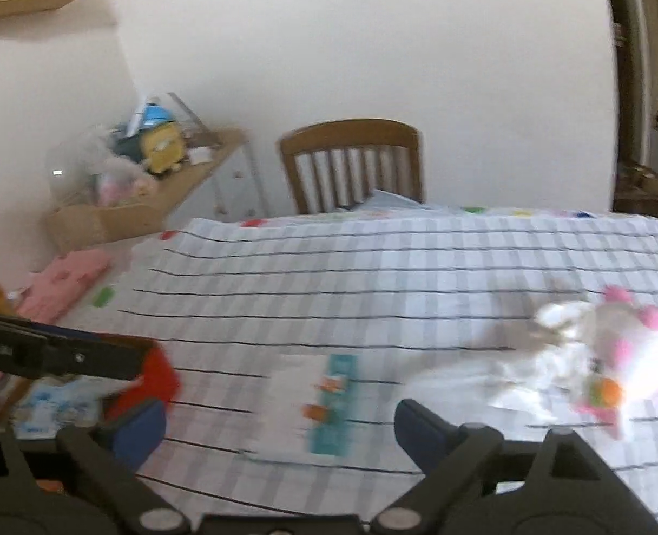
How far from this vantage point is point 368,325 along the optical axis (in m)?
0.45

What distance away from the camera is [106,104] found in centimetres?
108.3

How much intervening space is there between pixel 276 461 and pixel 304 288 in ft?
0.83

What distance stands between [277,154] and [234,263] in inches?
31.87

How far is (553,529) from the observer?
47 millimetres

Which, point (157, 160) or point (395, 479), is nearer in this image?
point (395, 479)

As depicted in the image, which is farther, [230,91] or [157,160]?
[230,91]

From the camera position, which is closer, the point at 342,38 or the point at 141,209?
the point at 141,209

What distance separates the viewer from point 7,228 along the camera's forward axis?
2.397 ft

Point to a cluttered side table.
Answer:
(162,195)

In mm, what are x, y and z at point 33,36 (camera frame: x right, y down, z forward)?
(-784, -688, 762)

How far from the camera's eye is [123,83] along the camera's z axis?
3.817ft

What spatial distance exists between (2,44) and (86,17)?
0.39 metres

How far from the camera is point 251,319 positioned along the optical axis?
0.49 meters

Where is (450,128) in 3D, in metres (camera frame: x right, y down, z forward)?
(0.393, -0.446, 1.199)

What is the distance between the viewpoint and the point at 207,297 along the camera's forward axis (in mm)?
552

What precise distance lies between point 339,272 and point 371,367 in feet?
0.60

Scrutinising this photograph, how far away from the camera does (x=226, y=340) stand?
0.46 meters
